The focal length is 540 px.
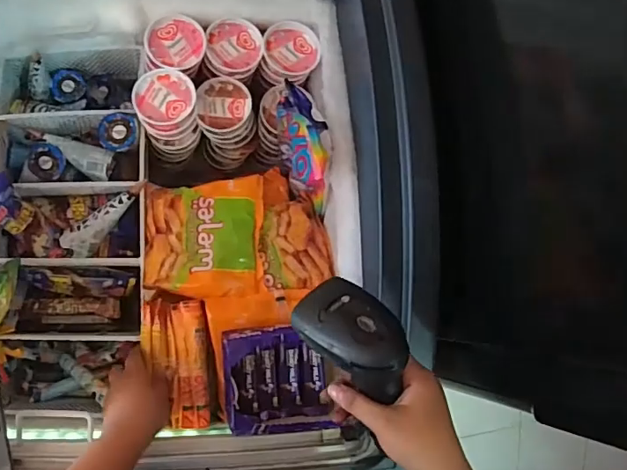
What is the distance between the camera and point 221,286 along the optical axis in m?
0.618

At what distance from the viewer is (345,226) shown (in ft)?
2.067

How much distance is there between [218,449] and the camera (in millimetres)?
559

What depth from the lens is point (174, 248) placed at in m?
0.638

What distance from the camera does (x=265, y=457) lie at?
0.572 meters

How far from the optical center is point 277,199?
72.2 centimetres

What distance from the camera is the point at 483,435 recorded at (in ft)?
4.953

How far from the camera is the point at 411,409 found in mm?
403
